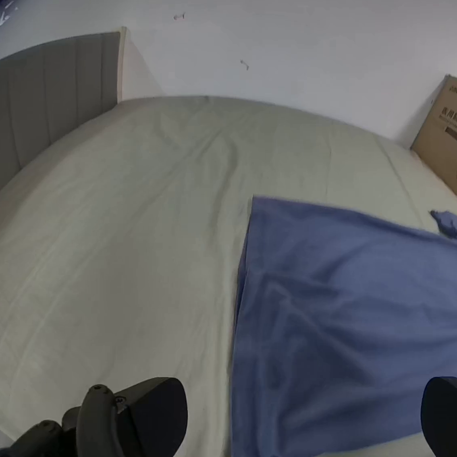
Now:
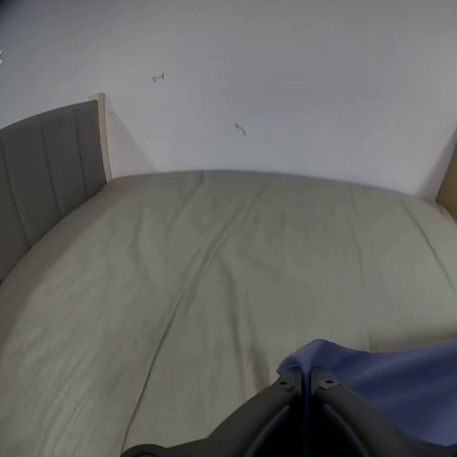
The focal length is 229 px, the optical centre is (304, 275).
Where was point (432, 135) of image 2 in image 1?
[412, 91]
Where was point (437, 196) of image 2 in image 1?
[411, 144]
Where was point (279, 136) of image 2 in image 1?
[277, 74]
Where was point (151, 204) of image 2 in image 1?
[165, 111]
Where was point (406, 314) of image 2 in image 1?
[361, 184]
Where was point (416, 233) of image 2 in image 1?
[382, 156]
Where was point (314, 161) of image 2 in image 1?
[304, 98]
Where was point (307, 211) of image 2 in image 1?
[293, 126]
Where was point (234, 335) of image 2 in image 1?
[234, 168]
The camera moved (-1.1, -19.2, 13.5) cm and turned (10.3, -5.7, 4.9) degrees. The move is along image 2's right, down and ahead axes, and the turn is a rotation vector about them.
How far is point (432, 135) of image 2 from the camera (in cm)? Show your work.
Match in image 1: (412, 91)
Lens distortion: too large to triangulate
Depth by eye ≈ 77.3 cm
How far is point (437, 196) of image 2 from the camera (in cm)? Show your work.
Match in image 1: (411, 144)
Lens distortion: too large to triangulate
Depth by eye ≈ 97.3 cm
